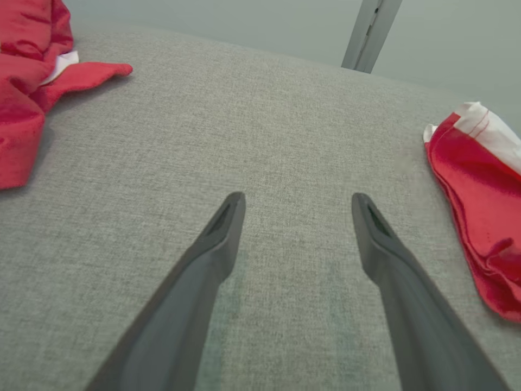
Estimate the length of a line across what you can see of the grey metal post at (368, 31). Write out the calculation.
True size ≈ 7.4 cm
Edges: (354, 27), (386, 38)
Size in the image = sqrt((386 - 354)^2 + (38 - 27)^2) = 34 px
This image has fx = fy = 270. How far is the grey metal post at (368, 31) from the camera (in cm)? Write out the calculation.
Depth = focal length * true size / size in the image = 270 * 7.4 / 34 = 58.8 cm
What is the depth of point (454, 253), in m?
0.15
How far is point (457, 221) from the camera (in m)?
0.17
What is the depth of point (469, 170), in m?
0.19
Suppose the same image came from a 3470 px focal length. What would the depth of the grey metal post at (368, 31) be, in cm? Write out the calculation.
Depth = focal length * true size / size in the image = 3470 * 7.4 / 34 = 755.2 cm
